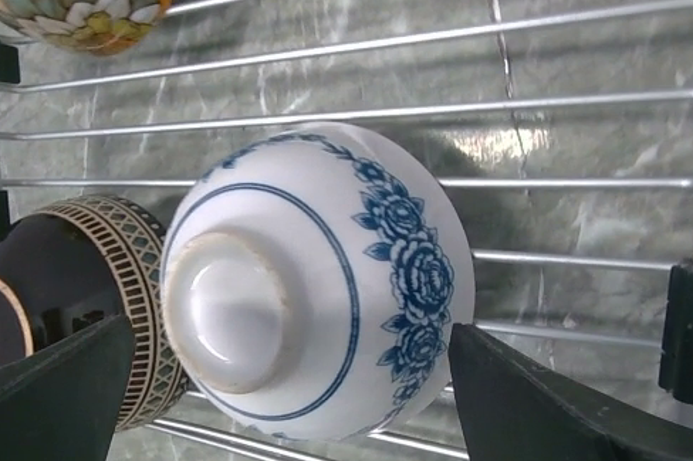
sideways move needed to align with the dark brown bowl at (58,307) in mm? No need to be exact.
=> 90 to the left
Is the gripper going to be short of the dark brown bowl at (58,307) even after moving 60 millimetres in the direction it points? (yes/no)
=> no
